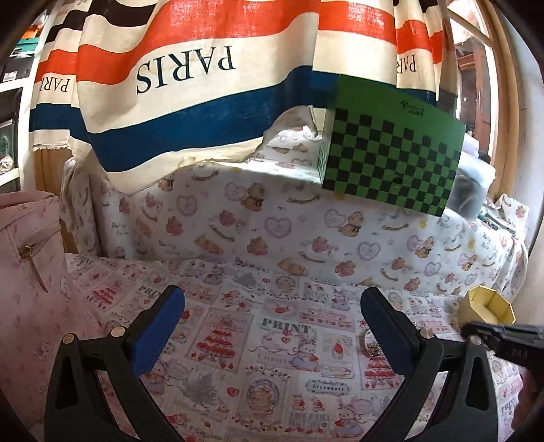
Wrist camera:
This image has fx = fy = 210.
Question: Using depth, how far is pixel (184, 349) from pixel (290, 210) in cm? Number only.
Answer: 20.3

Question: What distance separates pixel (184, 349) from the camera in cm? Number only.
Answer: 17.0

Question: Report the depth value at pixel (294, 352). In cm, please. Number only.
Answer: 18.2

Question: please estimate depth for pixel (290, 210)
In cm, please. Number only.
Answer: 26.3

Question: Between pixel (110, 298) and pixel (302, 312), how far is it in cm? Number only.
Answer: 25.2

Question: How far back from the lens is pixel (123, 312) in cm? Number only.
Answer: 19.2

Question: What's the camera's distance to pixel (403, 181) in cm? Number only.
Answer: 20.1

